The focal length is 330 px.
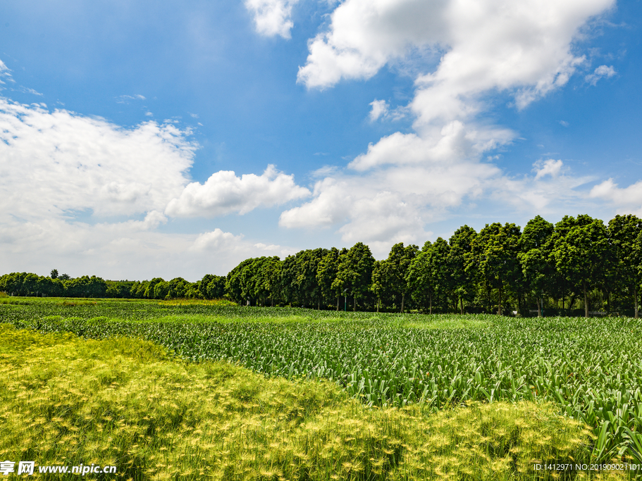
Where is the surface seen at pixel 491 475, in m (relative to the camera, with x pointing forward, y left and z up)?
(3.29, -1.75, -2.41)

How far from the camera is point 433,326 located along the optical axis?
869 inches

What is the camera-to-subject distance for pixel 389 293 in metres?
53.1

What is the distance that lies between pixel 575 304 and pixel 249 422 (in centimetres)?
7309

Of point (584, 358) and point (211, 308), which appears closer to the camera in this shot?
point (584, 358)

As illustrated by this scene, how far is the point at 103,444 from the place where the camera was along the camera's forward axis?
388cm

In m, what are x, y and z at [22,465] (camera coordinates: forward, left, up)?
(3.45, 3.10, -2.34)

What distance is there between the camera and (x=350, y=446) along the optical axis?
393cm

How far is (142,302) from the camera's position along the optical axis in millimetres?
64930

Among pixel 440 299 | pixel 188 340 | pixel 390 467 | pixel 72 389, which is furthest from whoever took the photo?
pixel 440 299

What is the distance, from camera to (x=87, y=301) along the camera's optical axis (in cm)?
6233

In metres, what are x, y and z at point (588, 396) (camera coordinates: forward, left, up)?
(5.55, -4.65, -2.74)

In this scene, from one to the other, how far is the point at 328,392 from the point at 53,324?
21.8m

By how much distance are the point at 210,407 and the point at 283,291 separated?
2501 inches

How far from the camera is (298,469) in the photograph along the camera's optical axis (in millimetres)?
3412

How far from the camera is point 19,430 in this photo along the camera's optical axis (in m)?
4.01

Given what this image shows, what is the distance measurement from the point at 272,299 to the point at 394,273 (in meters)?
33.8

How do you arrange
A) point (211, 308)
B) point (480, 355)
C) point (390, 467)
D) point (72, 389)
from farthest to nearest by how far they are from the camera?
1. point (211, 308)
2. point (480, 355)
3. point (72, 389)
4. point (390, 467)

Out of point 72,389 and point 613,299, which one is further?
point 613,299

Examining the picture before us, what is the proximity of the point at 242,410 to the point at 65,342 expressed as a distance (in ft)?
33.6

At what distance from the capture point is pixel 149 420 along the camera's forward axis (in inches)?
190

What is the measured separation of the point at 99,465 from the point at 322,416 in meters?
2.68

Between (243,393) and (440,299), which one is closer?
(243,393)
